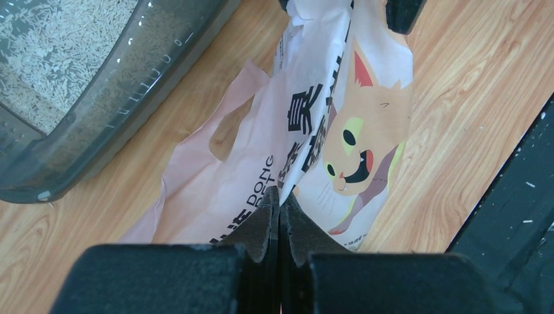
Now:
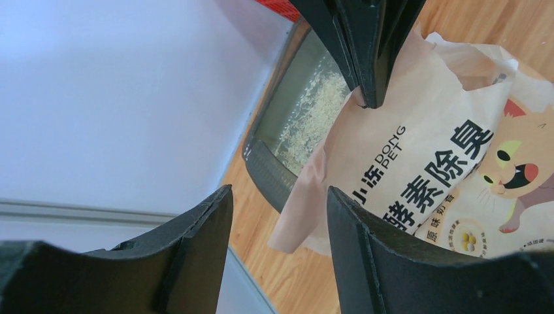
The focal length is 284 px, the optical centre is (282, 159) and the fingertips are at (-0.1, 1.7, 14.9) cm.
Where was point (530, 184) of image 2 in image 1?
[369, 176]
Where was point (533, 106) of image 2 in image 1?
[382, 78]
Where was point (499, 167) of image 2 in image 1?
[345, 153]
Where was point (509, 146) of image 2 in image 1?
[354, 126]
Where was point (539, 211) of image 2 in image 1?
[367, 208]
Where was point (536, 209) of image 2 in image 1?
[367, 206]
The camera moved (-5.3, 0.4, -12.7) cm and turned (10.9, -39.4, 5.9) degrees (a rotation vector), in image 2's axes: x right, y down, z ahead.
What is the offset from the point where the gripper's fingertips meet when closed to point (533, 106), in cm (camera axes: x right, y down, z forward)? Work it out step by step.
In image 1: (382, 78)
Lens distortion: small
Without the rotation = (382, 78) rotated by (-10.9, 39.4, -5.9) degrees = (710, 67)
Shift in x = 710 − 533 = 177 px
Pixels from centre = 710 − 282 = 428 px
Depth = (focal length × move right − pixels from centre × move ahead) / shift = (284 × (-5.3) − 428 × (-12.7)) / 177 = (-1505.2 − (-5435.6)) / 177 = 3930.4 / 177 = 22.2 cm
Right of the camera ≈ 20.0 cm
Down from the camera ≈ -4.2 cm
Offset = (right, down, depth) − fingertips = (20.0, -4.2, 22.2) − (-0.1, 1.7, 14.9) = (20.1, -5.9, 7.3) cm
Is that point where the fingertips would close? no
